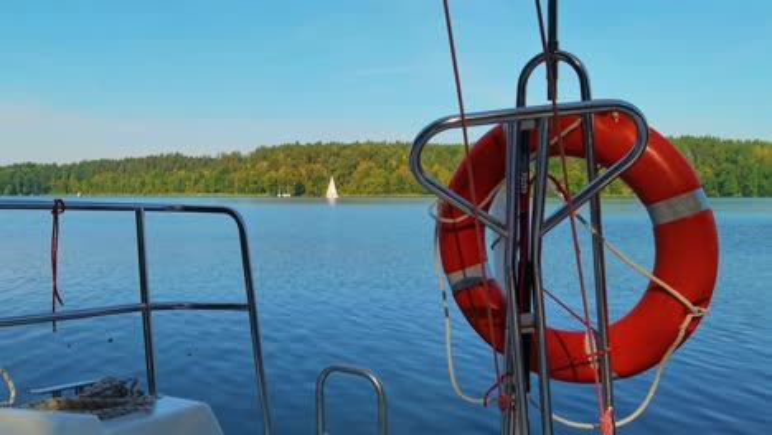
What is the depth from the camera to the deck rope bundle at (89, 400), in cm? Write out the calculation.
Opposite edges: (22, 406), (138, 383)
True span parallel to the image plane ≈ 30.4 cm
Apparent span = √((138 − 22)² + (406 − 383)²) = 118 px
Focal length ≈ 730 px
Distance from the camera = focal length × true span ÷ apparent span = 730 × 30.4 ÷ 118 = 188.1 cm
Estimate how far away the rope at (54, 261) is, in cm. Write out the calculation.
Opposite edges: (58, 198), (55, 331)
True span parallel to the image plane ≈ 35.2 cm
Apparent span = √((58 − 55)² + (331 − 198)²) = 133 px
Distance from the camera = focal length × true span ÷ apparent span = 730 × 35.2 ÷ 133 = 193.2 cm
